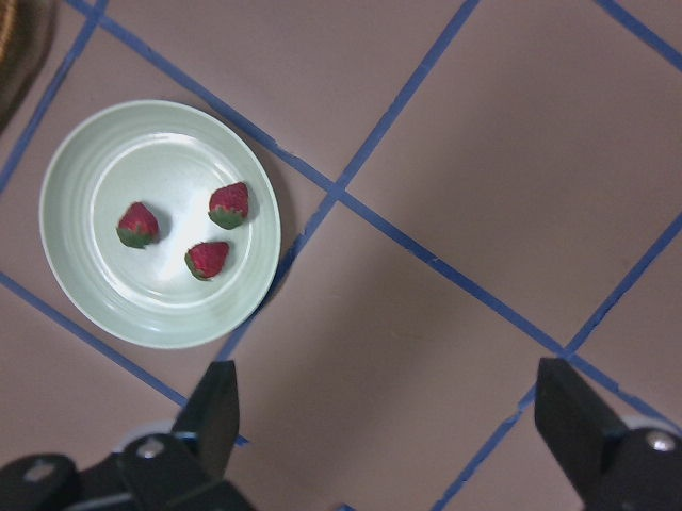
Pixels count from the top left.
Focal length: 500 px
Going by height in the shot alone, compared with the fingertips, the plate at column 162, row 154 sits higher.
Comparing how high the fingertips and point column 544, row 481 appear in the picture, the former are higher.
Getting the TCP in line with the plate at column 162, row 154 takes 6.8 in to the left and 2.6 in up.
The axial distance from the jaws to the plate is 10.5 in.
